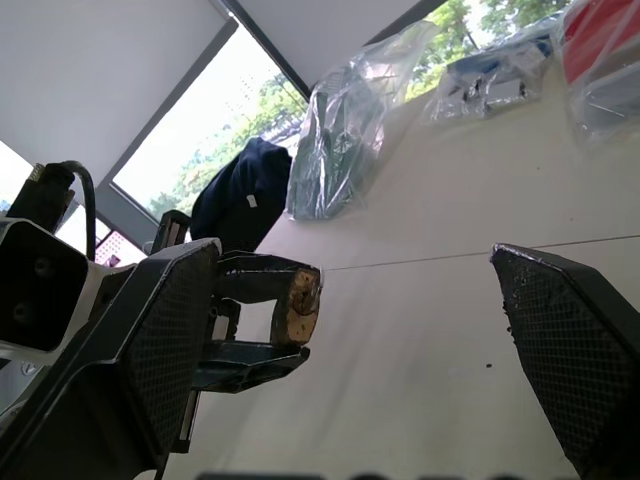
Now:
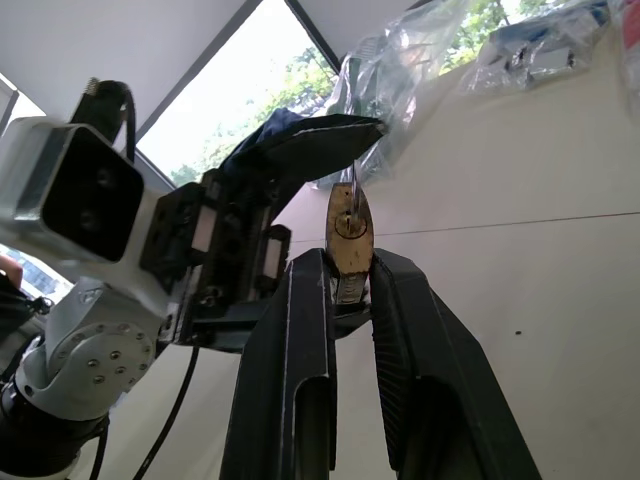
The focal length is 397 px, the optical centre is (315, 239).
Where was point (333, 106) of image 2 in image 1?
[304, 139]
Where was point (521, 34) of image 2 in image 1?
[475, 66]
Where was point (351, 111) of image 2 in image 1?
[322, 143]
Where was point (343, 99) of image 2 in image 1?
[313, 132]
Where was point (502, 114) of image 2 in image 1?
[464, 143]
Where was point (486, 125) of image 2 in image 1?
[450, 154]
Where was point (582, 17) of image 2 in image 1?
[529, 50]
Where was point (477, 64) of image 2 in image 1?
[438, 94]
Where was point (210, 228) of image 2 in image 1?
hidden
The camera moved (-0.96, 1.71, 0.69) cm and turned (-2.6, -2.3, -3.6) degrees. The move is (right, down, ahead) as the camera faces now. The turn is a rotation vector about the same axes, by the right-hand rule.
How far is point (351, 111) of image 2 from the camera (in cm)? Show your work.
Same point in image 1: (322, 143)
Lens distortion: small
With the camera's turn undone = (322, 143) rotated by (2.6, 2.3, 3.6) degrees = (345, 125)
Disparity in y = 125 - 111 = 14 px
Pixels from centre = 125 - 239 = -114 px
Depth = (focal length · move down - pixels from centre · move ahead) / disparity = (397 · 1.71 - (-114) · 0.69) / 14 = (678.87 - (-78.66)) / 14 = 757.53 / 14 = 54.1 cm
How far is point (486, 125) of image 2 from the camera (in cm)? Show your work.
Same point in image 1: (450, 154)
Lens distortion: small
With the camera's turn undone = (450, 154) rotated by (2.6, 2.3, 3.6) degrees = (475, 143)
Disparity in y = 143 - 125 = 18 px
Pixels from centre = 143 - 239 = -96 px
Depth = (focal length · move down - pixels from centre · move ahead) / disparity = (397 · 1.71 - (-96) · 0.69) / 18 = (678.87 - (-66.24)) / 18 = 745.11 / 18 = 41.4 cm
